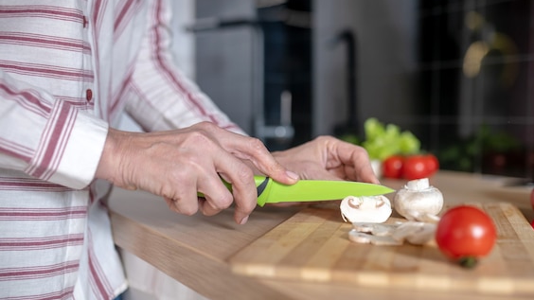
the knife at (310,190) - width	2.0 cm
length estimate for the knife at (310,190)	21.1 cm
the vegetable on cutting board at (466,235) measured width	5.0 cm
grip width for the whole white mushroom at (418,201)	5.3 cm
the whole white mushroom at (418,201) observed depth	93.6 cm
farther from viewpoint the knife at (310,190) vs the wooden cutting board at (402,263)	The knife
